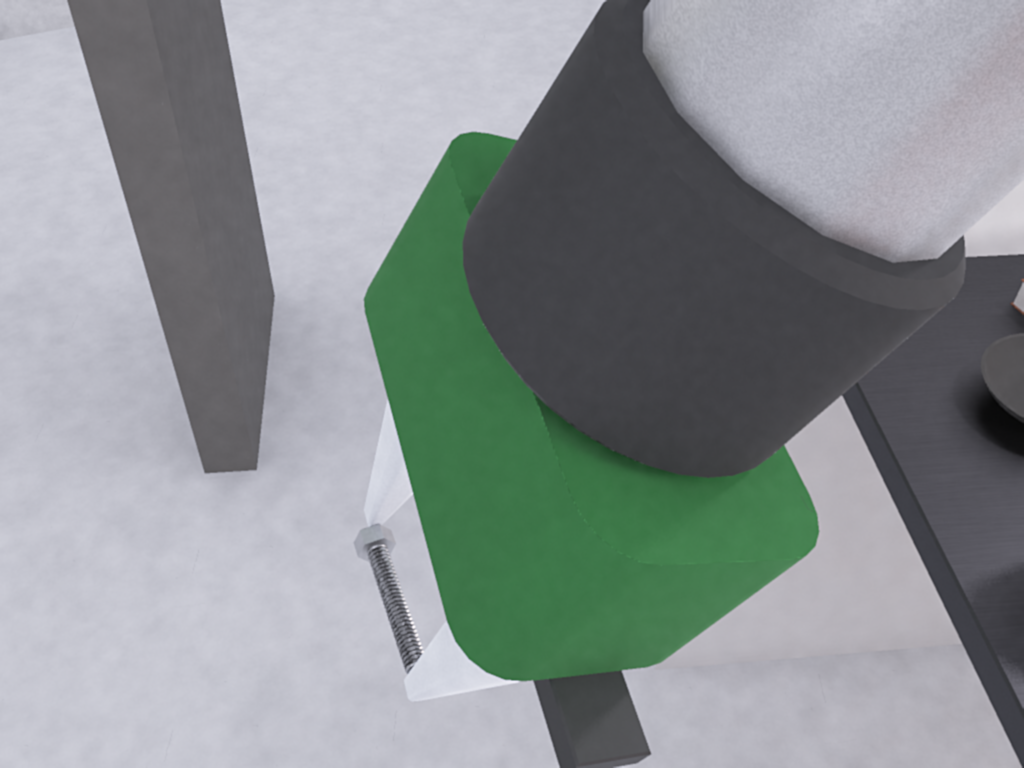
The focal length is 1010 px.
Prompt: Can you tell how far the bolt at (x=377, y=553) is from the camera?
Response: 0.27 metres

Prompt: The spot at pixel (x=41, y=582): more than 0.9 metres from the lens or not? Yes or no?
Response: yes

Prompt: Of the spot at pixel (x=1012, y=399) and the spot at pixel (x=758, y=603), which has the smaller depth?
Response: the spot at pixel (x=1012, y=399)

